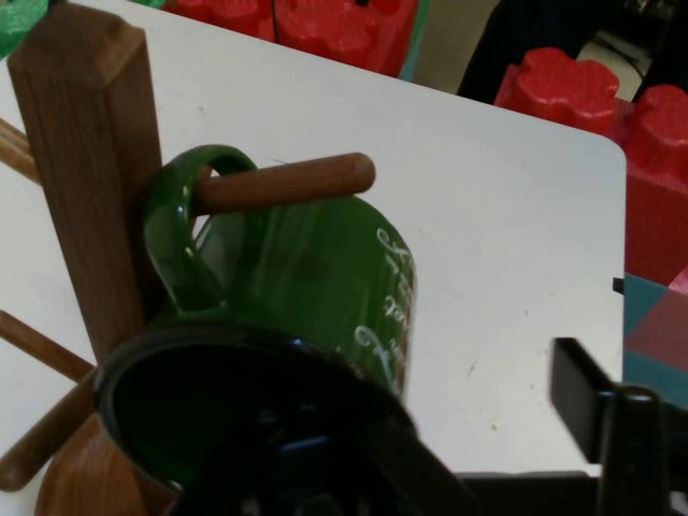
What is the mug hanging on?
It hangs by its handle on a peg of the wooden rack.
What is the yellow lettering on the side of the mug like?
The lettering on the mug is white rather than yellow, in a curly script.
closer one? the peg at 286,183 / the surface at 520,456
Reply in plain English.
Pretty sure it's the peg at 286,183.
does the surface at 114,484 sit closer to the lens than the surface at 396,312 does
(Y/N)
N
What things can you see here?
A mug, a wooden rack with pegs, a white tabletop, large red bricks and black gripper parts.
